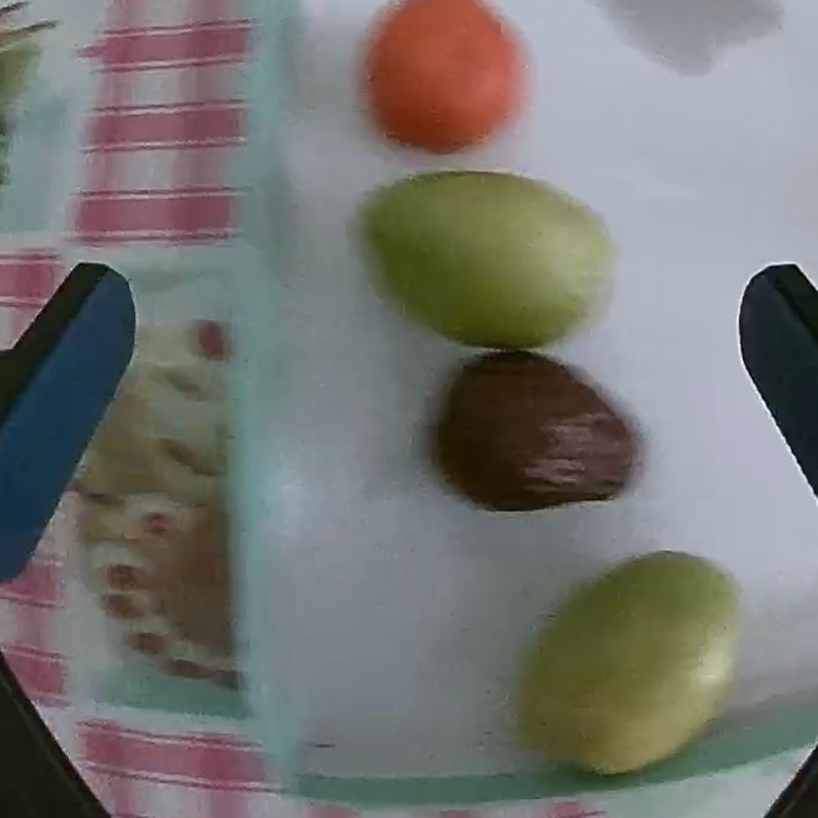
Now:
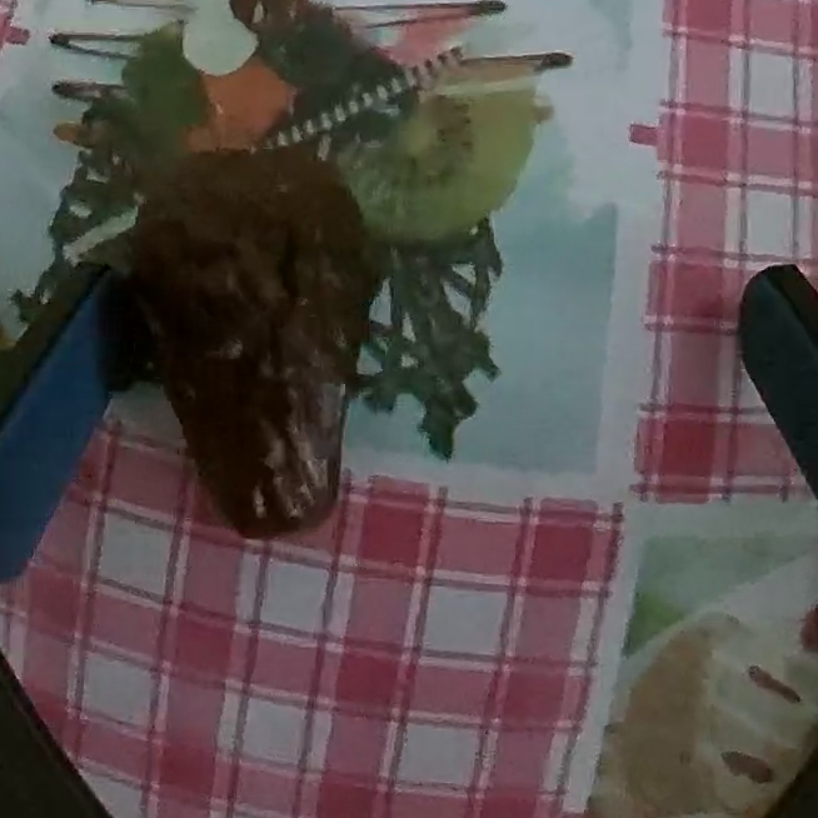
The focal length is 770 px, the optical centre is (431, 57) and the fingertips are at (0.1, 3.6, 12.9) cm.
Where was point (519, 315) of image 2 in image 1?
[19, 154]
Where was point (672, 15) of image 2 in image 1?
out of view
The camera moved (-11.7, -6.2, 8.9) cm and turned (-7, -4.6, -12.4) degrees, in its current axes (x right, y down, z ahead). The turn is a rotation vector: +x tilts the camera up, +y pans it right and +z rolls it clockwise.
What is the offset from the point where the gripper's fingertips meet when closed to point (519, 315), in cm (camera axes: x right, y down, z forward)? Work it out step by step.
In image 1: (19, 154)
Lens distortion: too large to triangulate
Depth by eye ≈ 11.6 cm
Right of the camera ≈ 1.4 cm
Down from the camera ≈ 4.1 cm
Offset = (right, down, depth) − fingertips = (1.4, 4.1, 11.6) − (0.1, 3.6, 12.9) = (1.3, 0.5, -1.3) cm
Would closing now pinch that exact spot? yes
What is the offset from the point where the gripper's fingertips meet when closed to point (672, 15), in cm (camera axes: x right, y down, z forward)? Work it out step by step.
In image 1: out of view, so can't triangulate
Depth by eye ≈ 13.7 cm
Right of the camera = (x − centre x) × depth ÷ focal length = (672 − 431) × 13.7 ÷ 770 = 4.3 cm
Down from the camera = (y − centre y) × depth ÷ focal length = (15 − 57) × 13.7 ÷ 770 = -0.7 cm
Offset = (right, down, depth) − fingertips = (4.3, -0.7, 13.7) − (0.1, 3.6, 12.9) = (4.2, -4.3, 0.8) cm
Would closing now pinch that exact spot? no
